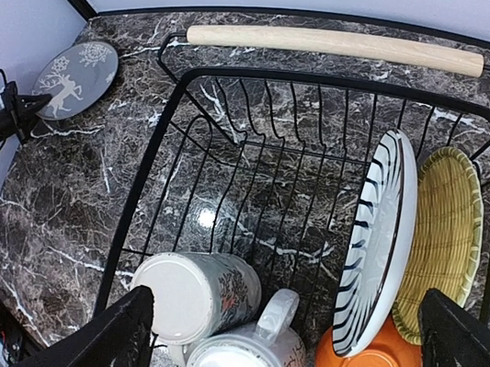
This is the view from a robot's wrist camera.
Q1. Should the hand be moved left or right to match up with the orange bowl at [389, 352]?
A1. Right.

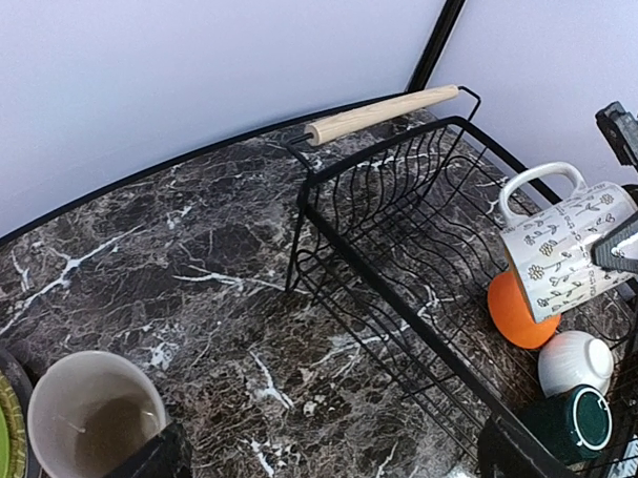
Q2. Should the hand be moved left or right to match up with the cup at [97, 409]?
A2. Left.

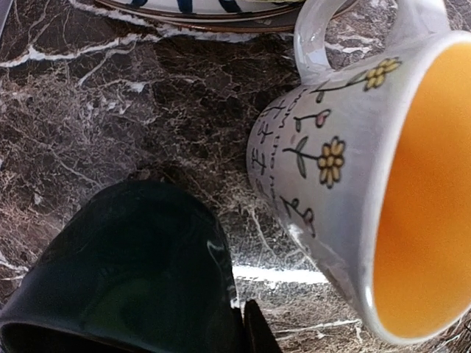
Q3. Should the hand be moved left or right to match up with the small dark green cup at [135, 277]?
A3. Left.

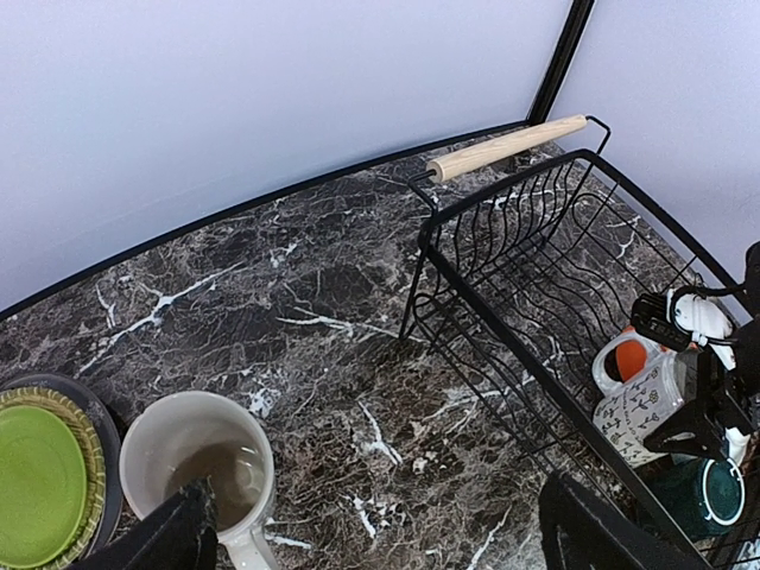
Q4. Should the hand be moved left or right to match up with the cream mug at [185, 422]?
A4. Left.

